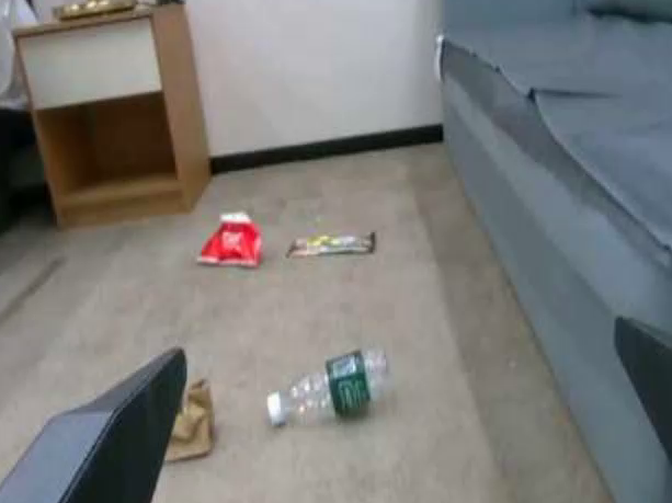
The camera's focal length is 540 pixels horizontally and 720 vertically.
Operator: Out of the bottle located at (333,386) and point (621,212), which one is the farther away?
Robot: The bottle located at (333,386)
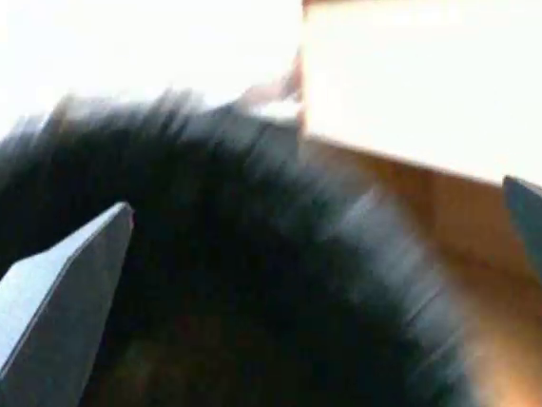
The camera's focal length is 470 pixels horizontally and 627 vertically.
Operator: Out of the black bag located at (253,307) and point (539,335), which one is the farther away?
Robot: Point (539,335)
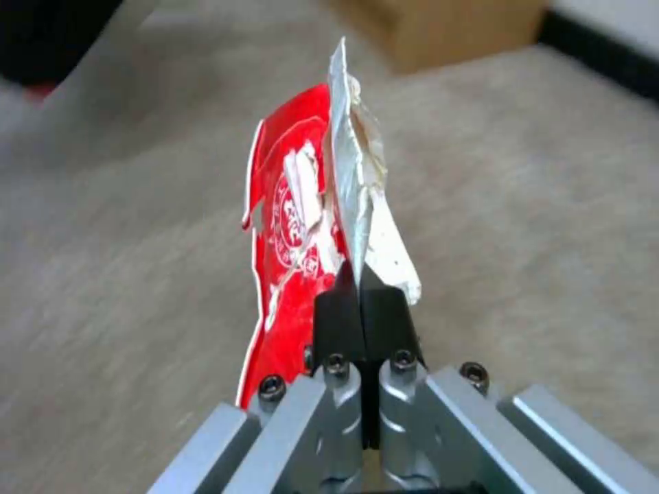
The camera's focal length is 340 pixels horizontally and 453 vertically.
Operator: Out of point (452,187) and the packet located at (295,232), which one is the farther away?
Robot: Point (452,187)
